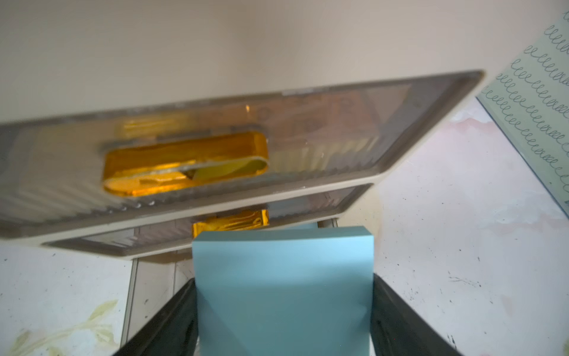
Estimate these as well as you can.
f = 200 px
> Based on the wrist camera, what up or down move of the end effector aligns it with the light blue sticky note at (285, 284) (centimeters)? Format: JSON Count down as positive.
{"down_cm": -1.2}
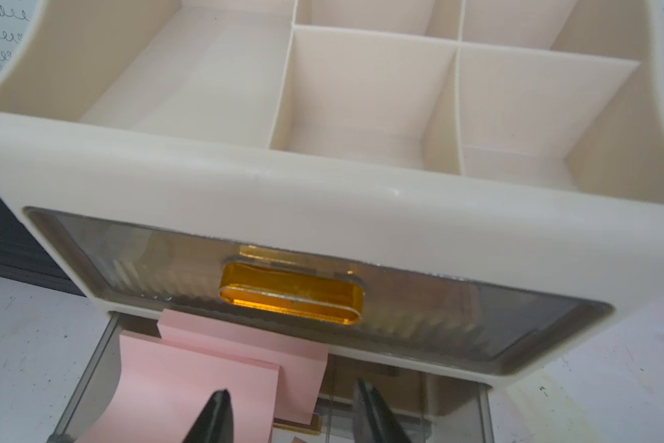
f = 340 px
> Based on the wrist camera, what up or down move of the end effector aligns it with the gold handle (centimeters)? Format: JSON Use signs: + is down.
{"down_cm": -1.6}
